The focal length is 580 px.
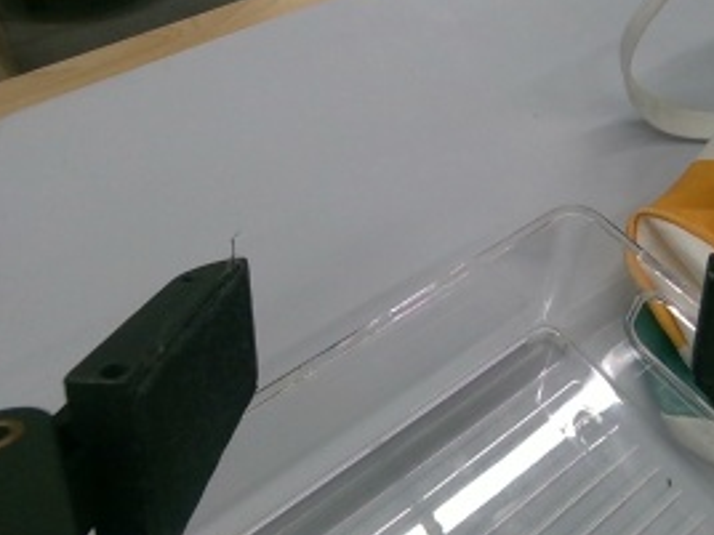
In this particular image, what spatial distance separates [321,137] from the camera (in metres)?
0.339

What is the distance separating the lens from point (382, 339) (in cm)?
25.0

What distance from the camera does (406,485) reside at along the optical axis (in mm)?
212

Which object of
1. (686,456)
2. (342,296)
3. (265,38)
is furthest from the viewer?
(265,38)

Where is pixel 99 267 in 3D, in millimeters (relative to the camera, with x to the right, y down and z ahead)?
(-125, 0, 298)

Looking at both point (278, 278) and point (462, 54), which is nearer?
point (278, 278)

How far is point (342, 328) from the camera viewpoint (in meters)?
0.258

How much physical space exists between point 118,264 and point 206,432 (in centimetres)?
23.5

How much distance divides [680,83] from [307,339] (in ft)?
0.895

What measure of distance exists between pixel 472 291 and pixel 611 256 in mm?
65

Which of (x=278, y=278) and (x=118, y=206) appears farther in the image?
(x=118, y=206)

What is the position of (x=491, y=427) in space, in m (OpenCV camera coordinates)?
(0.052, 0.062, 0.220)

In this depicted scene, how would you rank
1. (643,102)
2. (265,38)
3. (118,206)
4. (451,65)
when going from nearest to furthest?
(643,102), (118,206), (451,65), (265,38)

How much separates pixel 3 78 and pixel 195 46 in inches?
44.35

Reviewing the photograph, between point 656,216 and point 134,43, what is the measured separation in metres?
0.404

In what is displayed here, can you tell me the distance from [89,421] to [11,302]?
259 mm

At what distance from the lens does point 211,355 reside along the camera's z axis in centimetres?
8.4

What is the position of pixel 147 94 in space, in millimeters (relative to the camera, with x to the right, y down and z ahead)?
(-133, -112, 384)

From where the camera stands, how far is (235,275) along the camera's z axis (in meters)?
0.094

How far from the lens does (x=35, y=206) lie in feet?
1.084

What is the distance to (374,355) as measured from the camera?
0.808 feet

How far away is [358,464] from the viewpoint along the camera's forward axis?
0.718ft

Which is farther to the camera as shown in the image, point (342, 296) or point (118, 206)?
point (118, 206)
